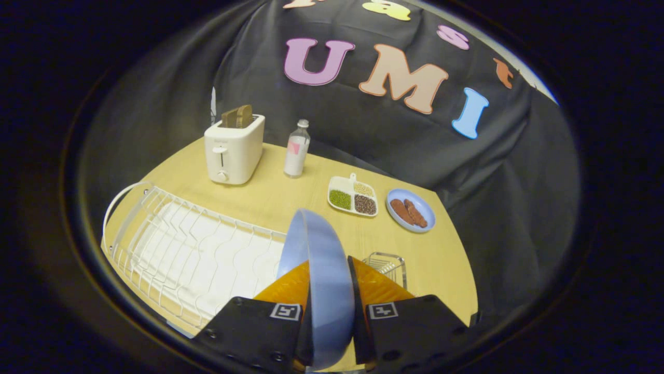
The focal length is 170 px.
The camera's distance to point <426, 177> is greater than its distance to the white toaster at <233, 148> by 487 mm.
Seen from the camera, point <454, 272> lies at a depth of 389 mm.
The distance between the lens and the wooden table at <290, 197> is 459 mm.
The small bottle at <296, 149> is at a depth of 466 mm.
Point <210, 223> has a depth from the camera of 278 mm.
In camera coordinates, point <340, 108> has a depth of 690 mm.
